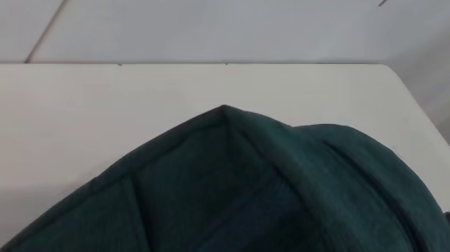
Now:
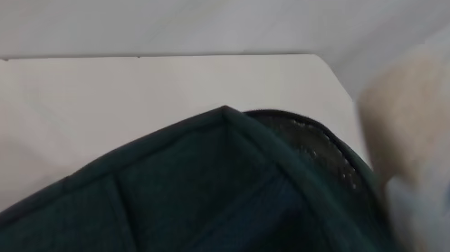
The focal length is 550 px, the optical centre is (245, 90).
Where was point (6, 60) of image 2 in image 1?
[119, 63]
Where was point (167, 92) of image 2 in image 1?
[250, 96]
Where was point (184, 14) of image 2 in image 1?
[269, 24]
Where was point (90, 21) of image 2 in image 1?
[190, 30]
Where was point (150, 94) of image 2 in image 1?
[237, 97]
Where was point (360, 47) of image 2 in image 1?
[429, 58]
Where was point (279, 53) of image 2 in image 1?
[350, 63]
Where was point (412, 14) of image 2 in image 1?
out of view
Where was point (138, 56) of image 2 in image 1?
[226, 63]
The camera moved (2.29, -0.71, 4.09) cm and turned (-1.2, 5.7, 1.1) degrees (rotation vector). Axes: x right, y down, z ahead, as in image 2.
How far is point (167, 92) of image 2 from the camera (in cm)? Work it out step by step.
In image 1: (250, 96)
Lens distortion: small
Corrected for the turn = (250, 96) rotated by (1.2, -5.7, -1.1) degrees = (195, 85)
Shift in x = 195 - 167 = 28 px
Pixels from centre = 195 - 245 = -50 px
Depth = (focal length · move right - pixels from centre · move ahead) / shift = (550 · 2.29 - (-50) · 4.09) / 28 = (1259.5 - (-204.5)) / 28 = 1464 / 28 = 52.3 cm
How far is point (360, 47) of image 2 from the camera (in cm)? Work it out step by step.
In image 1: (429, 58)
Lens distortion: small
Corrected for the turn = (429, 58) rotated by (1.2, -5.7, -1.1) degrees = (369, 45)
Shift in x = 369 - 360 = 9 px, too small to triangulate
Depth by eye ≈ 93.9 cm
